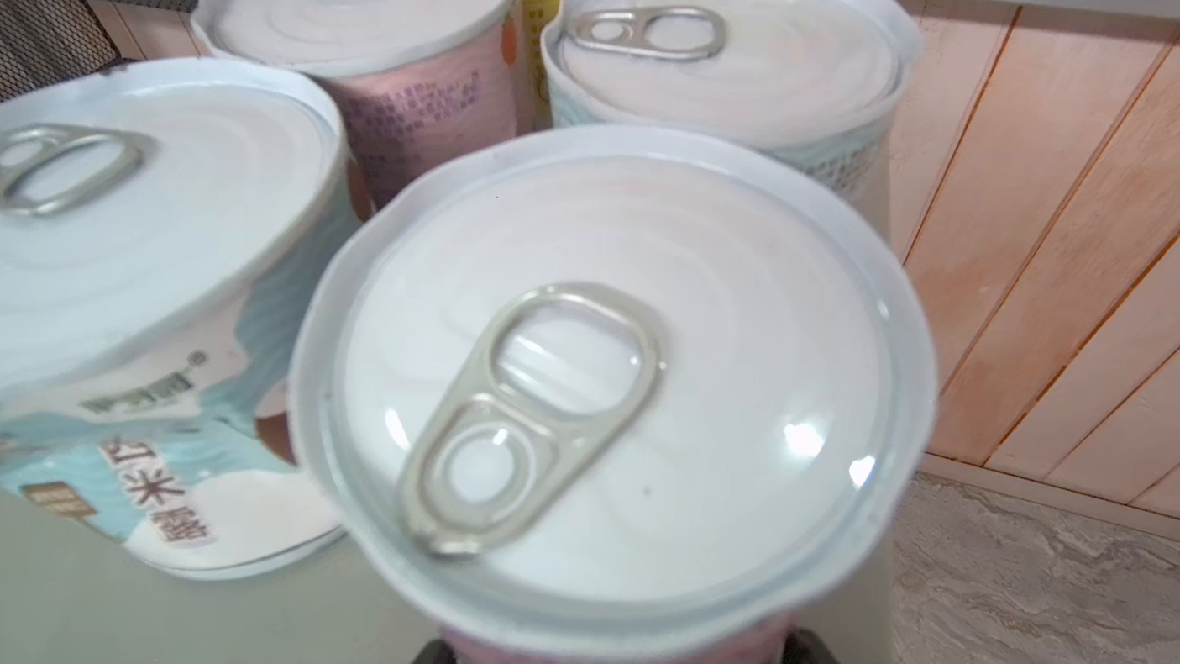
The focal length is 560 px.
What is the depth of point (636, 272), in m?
0.076
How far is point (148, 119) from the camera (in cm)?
10.3
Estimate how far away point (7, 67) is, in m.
0.412
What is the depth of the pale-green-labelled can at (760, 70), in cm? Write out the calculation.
Physical size ~ 7.2 cm
Edge pixels: (561, 4), (895, 115)
Size in pixels = sqrt((895 - 561)**2 + (115 - 4)**2) = 352 px
Distance from the camera = focal length * physical size / size in pixels = 560 * 7.2 / 352 = 11.5 cm
